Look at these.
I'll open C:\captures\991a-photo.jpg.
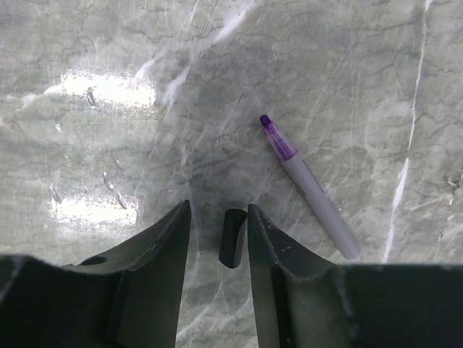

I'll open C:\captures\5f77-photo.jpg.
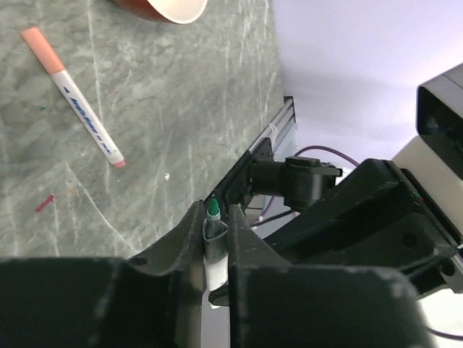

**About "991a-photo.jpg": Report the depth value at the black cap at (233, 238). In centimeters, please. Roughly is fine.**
I'd estimate 15 centimetres.

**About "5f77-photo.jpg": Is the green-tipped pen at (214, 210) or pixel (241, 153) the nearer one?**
I'd say the green-tipped pen at (214, 210).

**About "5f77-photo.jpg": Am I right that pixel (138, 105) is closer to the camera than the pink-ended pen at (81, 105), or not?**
Nope

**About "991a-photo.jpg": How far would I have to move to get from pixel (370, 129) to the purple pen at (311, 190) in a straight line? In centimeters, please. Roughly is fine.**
roughly 5 centimetres

